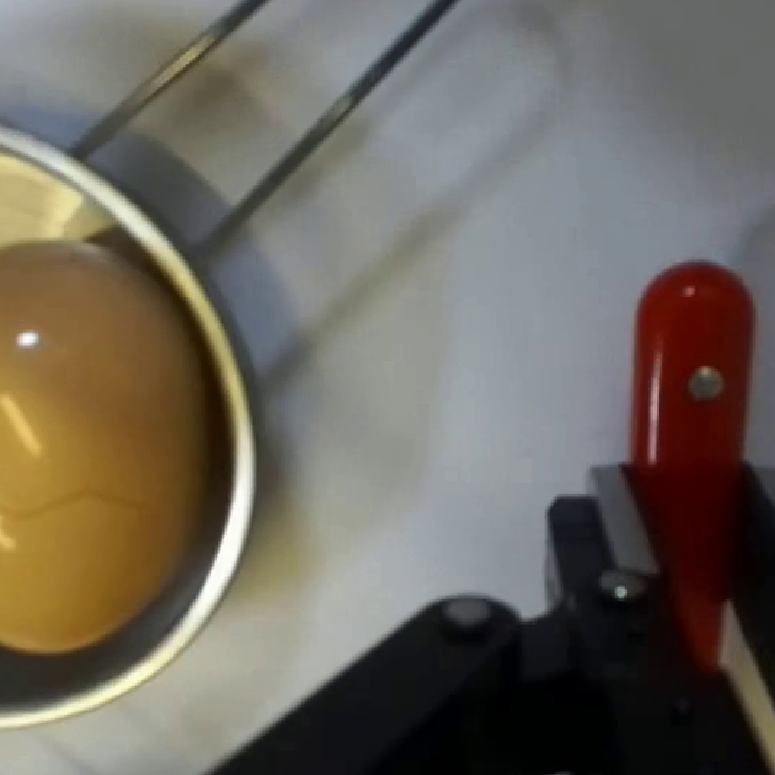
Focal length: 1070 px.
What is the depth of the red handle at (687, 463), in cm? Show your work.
Real size ≈ 1.7 cm
Edge pixels: (629, 459), (742, 467)
Apparent size = √((742 − 629)² + (467 − 459)²) = 113 px
Depth = focal length × real size ÷ apparent size = 1070 × 1.7 ÷ 113 = 16.1 cm
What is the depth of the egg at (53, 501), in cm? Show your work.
Real size ≈ 6.2 cm
Edge pixels: (53, 243), (53, 653)
Apparent size = 653 − 243 = 410 px
Depth = focal length × real size ÷ apparent size = 1070 × 6.2 ÷ 410 = 16.2 cm
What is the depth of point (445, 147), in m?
0.168
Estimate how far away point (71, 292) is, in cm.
15.0
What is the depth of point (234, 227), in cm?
17.3
